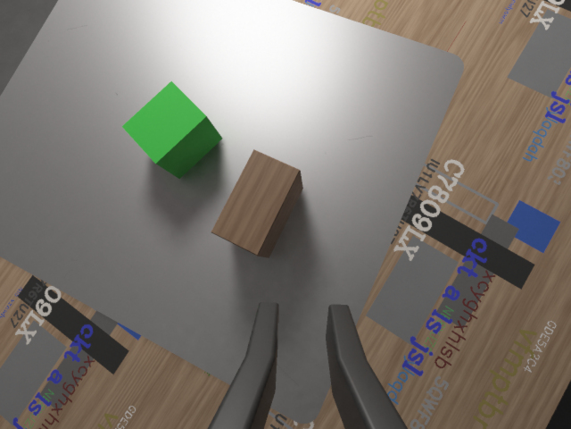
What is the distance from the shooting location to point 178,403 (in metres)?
0.26

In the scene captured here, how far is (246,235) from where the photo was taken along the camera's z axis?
219mm

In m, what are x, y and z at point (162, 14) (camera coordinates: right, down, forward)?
(-0.126, -0.206, 0.322)

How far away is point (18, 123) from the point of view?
1.041ft

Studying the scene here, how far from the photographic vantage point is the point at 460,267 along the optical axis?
255 mm

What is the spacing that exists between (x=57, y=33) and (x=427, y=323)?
459mm

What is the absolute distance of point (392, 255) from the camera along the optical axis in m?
0.26

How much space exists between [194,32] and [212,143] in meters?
0.12

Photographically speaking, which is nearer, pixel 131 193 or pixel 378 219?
pixel 378 219

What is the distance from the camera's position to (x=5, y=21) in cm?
111.4

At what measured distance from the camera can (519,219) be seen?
257mm

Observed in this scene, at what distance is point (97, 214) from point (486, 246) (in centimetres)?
34.4

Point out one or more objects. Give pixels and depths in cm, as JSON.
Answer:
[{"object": "block", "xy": [260, 205], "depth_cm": 22.2}]

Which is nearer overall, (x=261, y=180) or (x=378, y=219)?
(x=261, y=180)

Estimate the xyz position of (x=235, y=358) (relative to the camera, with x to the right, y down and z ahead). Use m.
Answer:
(-0.042, 0.120, 0.260)

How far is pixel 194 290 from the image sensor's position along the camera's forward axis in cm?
27.2

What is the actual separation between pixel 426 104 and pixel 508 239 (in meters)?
0.14

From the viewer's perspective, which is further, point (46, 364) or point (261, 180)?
point (46, 364)
